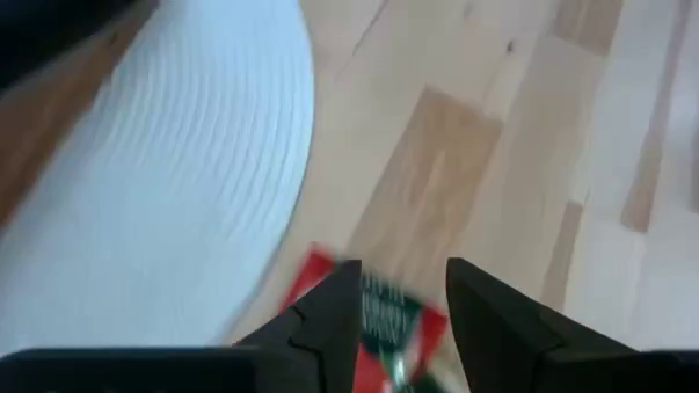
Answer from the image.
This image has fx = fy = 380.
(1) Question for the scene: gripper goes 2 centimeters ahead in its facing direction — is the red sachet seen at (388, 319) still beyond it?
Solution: Yes.
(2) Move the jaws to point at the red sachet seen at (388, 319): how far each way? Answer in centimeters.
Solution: Shift it 0.4 centimeters left and 4.0 centimeters down.
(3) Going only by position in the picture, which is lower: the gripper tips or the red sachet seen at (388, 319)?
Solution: In the picture, the red sachet seen at (388, 319) appears lower than the gripper tips.
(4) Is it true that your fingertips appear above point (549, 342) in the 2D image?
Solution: Yes.
